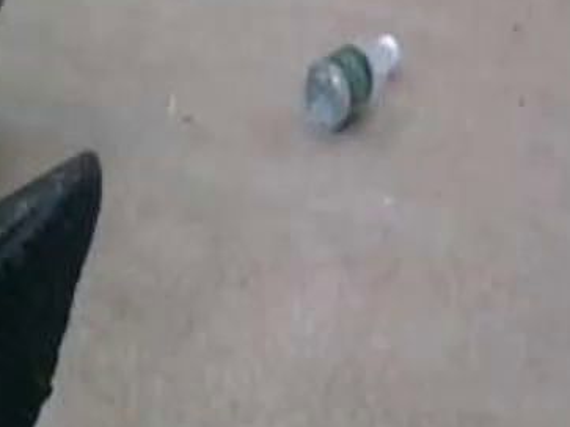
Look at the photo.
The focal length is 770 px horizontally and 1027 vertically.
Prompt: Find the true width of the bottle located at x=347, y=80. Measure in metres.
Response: 0.069 metres

